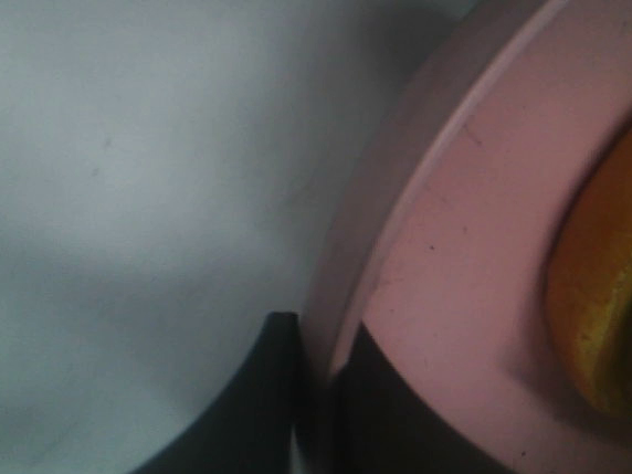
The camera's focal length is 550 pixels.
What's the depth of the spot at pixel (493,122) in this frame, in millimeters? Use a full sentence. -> The camera sees the spot at pixel (493,122) at a depth of 120 mm.
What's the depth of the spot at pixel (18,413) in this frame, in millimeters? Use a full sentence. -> The camera sees the spot at pixel (18,413) at a depth of 192 mm.
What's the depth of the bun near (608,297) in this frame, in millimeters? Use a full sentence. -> The camera sees the bun near (608,297) at a depth of 135 mm.
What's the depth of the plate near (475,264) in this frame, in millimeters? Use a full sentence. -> The camera sees the plate near (475,264) at a depth of 135 mm.
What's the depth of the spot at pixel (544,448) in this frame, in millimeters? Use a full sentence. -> The camera sees the spot at pixel (544,448) at a depth of 164 mm.
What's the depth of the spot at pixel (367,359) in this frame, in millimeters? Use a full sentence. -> The camera sees the spot at pixel (367,359) at a depth of 95 mm.
